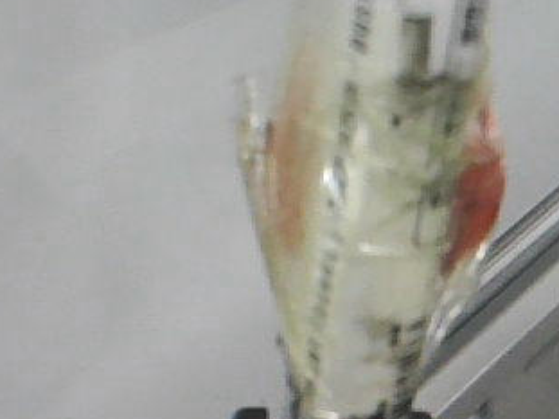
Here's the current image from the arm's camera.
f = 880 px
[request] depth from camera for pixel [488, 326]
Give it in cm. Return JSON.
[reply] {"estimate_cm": 32.2}
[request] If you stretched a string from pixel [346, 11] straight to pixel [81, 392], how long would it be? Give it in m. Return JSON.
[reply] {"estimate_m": 0.143}
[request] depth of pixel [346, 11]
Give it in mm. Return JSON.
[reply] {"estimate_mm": 88}
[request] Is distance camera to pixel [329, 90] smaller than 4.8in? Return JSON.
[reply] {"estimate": true}
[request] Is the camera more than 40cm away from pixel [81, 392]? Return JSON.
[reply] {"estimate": false}
